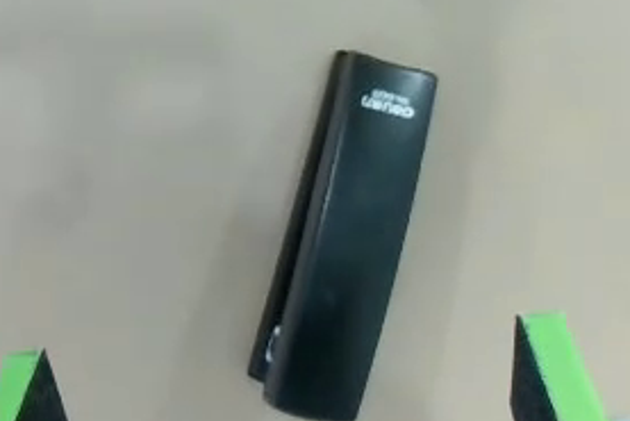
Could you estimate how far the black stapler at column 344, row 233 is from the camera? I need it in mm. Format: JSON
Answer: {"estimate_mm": 237}
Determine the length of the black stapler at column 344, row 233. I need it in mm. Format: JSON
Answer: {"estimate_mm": 109}
